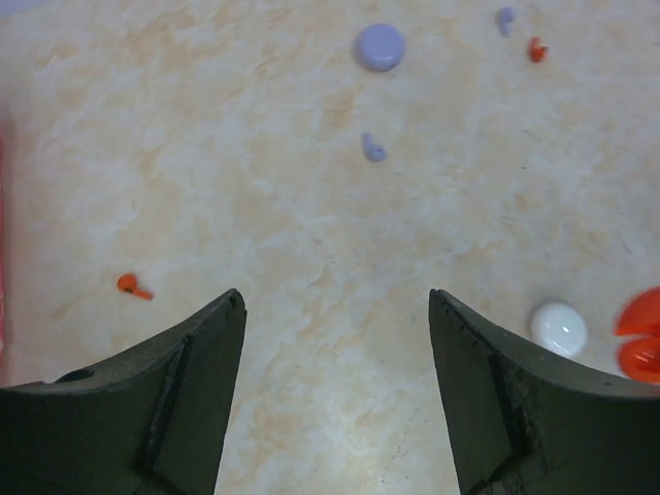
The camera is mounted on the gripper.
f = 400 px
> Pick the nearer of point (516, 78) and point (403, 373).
Point (403, 373).
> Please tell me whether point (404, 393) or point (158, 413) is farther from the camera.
Point (404, 393).
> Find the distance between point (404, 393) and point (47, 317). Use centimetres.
About 32.3 cm.
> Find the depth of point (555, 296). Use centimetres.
About 38.6 cm.
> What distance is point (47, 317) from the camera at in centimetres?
About 35.2 cm.
